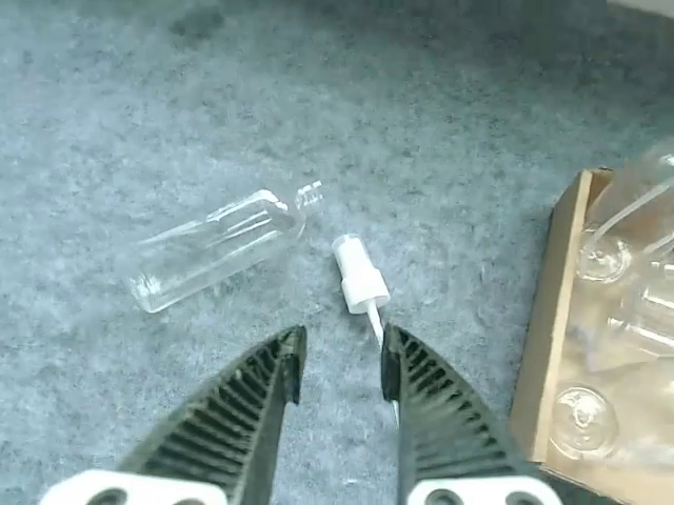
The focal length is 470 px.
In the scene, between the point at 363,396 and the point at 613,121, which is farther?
the point at 613,121

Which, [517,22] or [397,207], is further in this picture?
[517,22]

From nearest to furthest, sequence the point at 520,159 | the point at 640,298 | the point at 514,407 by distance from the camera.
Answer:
1. the point at 514,407
2. the point at 640,298
3. the point at 520,159

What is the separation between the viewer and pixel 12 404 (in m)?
0.238

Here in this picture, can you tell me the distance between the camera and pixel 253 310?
0.259 meters

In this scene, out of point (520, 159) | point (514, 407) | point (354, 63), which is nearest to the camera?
point (514, 407)

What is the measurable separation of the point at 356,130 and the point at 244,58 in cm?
9.7

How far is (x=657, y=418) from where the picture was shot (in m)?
0.241

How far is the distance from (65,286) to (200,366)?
0.089 metres

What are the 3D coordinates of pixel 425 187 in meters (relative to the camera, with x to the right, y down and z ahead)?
(0.047, -0.040, 0.290)

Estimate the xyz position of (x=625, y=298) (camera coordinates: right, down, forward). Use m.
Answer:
(0.152, 0.025, 0.263)

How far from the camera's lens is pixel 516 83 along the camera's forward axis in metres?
0.323

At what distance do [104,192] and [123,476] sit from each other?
252 millimetres

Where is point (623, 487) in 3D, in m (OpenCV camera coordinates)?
(0.132, 0.113, 0.228)

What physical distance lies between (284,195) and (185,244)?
0.064 m

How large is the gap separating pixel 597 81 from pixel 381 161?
163 mm

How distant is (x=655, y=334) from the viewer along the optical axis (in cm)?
25.6

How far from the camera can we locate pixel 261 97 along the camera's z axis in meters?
0.315

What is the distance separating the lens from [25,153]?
0.294 metres

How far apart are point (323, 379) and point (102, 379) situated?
11.3 cm

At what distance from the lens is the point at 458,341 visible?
25.5 centimetres

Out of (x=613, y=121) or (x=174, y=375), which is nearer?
(x=174, y=375)

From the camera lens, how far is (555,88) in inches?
12.67
